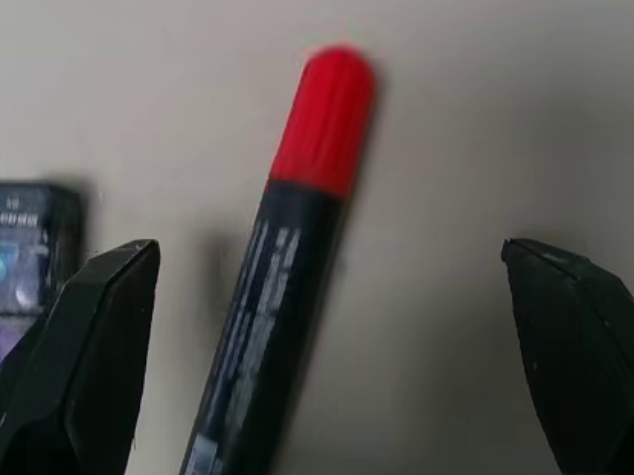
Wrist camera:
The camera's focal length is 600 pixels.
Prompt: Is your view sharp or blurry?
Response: It's somewhat blurry, so the small printed text can't be read clearly.

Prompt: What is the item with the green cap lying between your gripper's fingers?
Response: The cap is red, not green, and the item looks like a marker.

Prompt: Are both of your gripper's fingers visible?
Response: Yes, both are.

Prompt: Looking at this photo, what's the depth of the surface at (563, 329)?
Response: Close to 0.100 m.

Prompt: Find the depth of the marker at (297, 244).
Response: The camera is 0.131 m from the marker at (297, 244).

